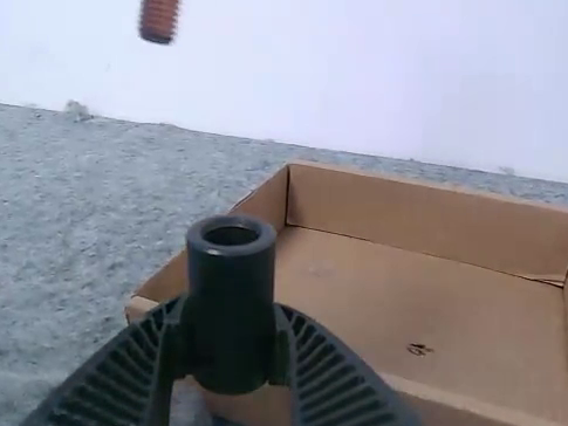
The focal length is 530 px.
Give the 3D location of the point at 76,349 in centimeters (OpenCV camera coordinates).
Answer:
(-9.2, 6.1, 23.3)

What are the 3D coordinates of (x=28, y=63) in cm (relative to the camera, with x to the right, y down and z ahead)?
(-29.8, -17.5, 60.6)

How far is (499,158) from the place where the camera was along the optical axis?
0.478m

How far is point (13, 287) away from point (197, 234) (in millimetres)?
205

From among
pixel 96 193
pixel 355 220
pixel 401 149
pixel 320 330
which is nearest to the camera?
pixel 320 330

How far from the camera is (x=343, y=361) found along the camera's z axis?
0.104 meters

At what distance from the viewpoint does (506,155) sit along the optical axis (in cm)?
47.5

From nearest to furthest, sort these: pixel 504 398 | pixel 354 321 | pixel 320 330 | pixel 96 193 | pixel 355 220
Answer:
pixel 320 330 → pixel 504 398 → pixel 354 321 → pixel 355 220 → pixel 96 193

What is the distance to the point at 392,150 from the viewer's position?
50.7cm

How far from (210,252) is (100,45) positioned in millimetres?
526

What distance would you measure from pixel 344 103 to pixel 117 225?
260 millimetres

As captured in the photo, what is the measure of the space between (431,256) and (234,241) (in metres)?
0.219

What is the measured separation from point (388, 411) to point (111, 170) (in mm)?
382

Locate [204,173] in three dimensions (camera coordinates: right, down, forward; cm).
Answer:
(-6.6, -3.2, 43.3)

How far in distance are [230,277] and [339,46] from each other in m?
0.412

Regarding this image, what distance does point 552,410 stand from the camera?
0.226 metres

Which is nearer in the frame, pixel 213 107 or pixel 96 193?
pixel 96 193

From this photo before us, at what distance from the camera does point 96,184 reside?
1.317ft

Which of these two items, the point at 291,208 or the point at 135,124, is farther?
the point at 135,124

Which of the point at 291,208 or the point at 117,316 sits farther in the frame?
the point at 291,208

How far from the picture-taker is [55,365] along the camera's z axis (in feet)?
0.716

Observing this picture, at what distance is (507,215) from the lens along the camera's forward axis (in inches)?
11.60

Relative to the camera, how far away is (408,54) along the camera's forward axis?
46.8 centimetres
